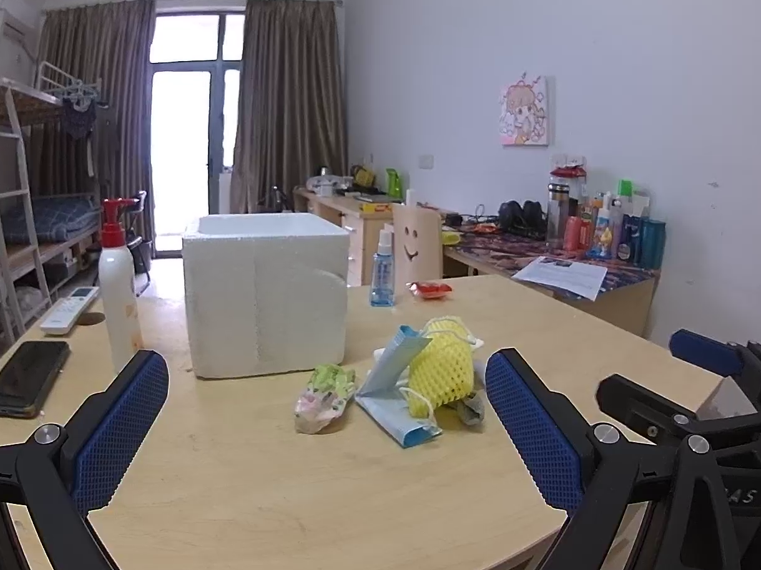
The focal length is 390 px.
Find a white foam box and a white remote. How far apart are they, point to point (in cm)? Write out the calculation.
White foam box: at (265, 279), depth ≈ 38.5 cm
White remote: at (60, 318), depth ≈ 46.3 cm
Difference in the image plane ≈ 34.0 cm
Depth difference = 46.3 − 38.5 = 7.8 cm
Distance = √(difference in the image plane² + depth difference²) = √(34.0² + 7.8²) = 34.9 cm
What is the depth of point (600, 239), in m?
0.991
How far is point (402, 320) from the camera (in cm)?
58.0
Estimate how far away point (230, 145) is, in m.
3.762
